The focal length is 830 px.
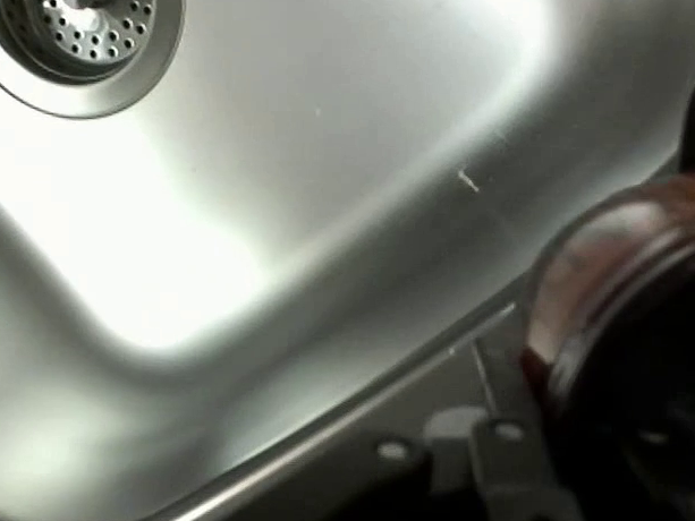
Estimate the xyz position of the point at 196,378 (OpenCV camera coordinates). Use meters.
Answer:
(-0.072, 0.057, 0.394)

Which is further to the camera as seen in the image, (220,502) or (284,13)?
(284,13)

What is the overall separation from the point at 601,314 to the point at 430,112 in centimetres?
25.7

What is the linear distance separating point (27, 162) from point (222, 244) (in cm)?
10.9

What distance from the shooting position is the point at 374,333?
0.344m

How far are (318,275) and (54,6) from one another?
180 millimetres

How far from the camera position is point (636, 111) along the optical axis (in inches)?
13.41

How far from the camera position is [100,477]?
0.327 metres

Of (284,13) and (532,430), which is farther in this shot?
(284,13)

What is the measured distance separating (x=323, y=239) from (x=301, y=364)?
7.2 centimetres

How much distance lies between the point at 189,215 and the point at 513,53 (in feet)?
0.562

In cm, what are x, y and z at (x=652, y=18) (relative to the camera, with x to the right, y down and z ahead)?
(12.1, -9.5, 33.5)

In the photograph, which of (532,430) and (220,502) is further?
(220,502)

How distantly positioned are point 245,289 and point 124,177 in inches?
3.26

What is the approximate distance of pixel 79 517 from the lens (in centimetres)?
30.5

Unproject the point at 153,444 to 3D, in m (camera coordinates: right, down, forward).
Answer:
(-0.082, 0.078, 0.348)

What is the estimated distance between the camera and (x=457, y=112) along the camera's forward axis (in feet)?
1.253

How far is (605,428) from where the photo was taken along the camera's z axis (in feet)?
0.444

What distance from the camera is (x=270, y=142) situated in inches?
15.77

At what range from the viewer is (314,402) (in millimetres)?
293

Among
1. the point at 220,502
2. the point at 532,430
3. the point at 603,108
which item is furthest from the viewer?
the point at 603,108

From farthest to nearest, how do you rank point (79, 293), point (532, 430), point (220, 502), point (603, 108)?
point (79, 293) > point (603, 108) > point (220, 502) > point (532, 430)

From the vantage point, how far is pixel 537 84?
1.215 ft
